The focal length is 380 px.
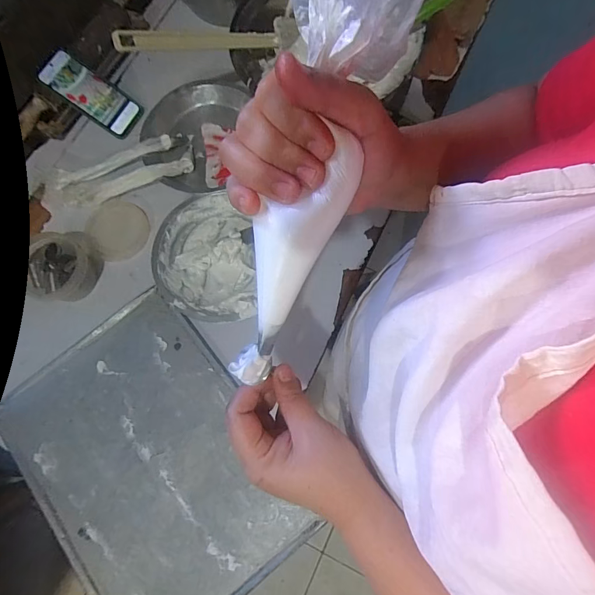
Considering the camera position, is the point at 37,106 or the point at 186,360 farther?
the point at 37,106

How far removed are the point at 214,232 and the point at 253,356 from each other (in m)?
0.449

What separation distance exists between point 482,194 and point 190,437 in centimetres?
54.0

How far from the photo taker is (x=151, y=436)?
596 mm

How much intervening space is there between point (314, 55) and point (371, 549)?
32.0 cm

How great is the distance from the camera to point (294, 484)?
27.5 cm

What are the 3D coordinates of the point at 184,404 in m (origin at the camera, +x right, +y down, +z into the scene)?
(-0.180, 0.170, 0.606)

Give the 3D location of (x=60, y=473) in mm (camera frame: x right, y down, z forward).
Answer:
(-364, 270, 587)

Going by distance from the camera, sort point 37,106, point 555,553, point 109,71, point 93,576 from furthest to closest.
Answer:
1. point 109,71
2. point 37,106
3. point 93,576
4. point 555,553

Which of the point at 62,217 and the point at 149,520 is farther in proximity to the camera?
the point at 62,217

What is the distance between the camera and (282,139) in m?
0.213

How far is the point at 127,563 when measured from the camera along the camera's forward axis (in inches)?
21.66

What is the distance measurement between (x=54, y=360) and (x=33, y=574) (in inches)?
44.33

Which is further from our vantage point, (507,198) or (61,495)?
(61,495)

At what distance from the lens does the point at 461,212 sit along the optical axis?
0.734ft

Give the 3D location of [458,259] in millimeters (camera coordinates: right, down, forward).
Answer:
(97, -23, 231)

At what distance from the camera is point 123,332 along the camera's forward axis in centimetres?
64.3

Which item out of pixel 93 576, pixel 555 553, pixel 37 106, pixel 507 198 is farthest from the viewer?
pixel 37 106

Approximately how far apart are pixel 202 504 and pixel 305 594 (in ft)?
2.832

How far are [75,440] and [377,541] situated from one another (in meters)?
0.522

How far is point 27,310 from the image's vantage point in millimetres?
649

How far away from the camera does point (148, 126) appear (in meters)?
0.761

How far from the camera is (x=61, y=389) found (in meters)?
0.620
